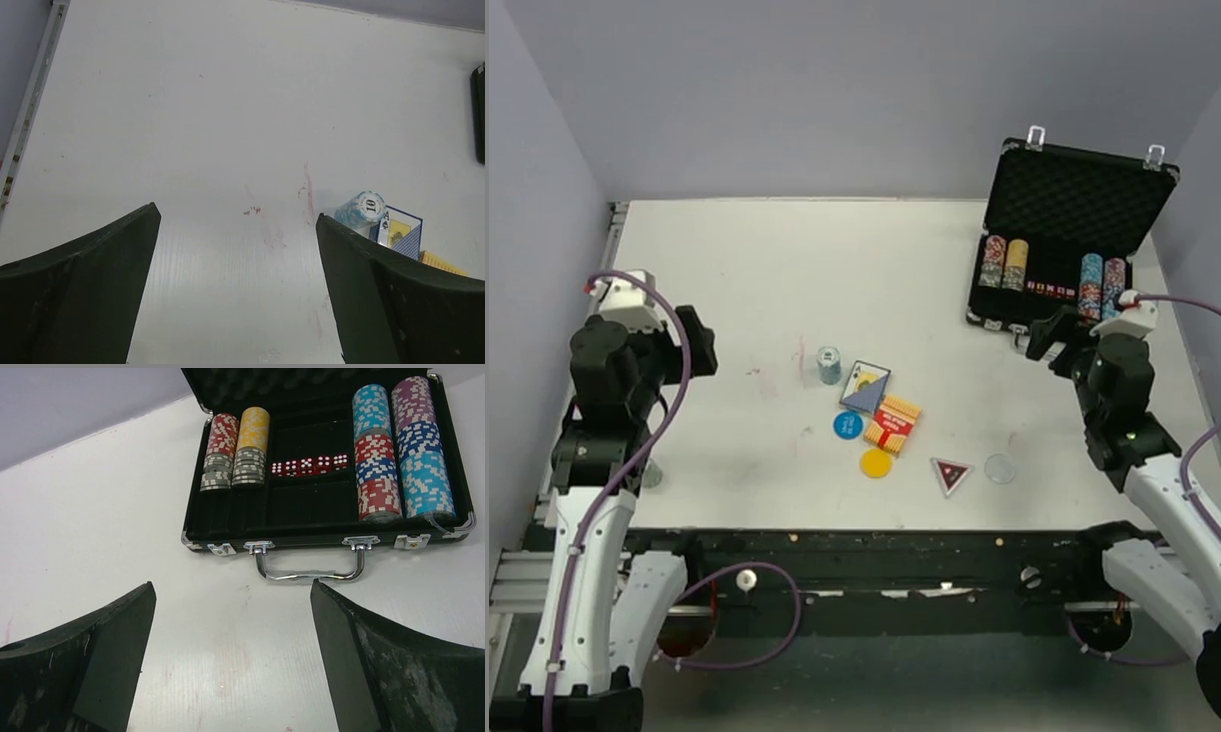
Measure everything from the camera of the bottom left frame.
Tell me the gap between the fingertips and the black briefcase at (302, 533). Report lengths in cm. 17.7 centimeters
